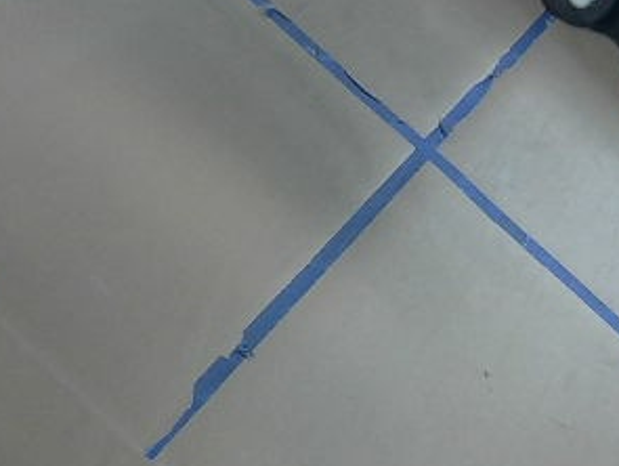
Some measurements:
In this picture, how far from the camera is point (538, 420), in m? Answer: About 0.537 m.
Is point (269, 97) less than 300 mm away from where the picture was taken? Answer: No.
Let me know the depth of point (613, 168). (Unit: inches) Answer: About 25.5 in.
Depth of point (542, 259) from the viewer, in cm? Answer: About 59.1 cm.
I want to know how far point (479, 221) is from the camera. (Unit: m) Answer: About 0.584 m.
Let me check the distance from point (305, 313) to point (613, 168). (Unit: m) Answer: About 0.263 m.
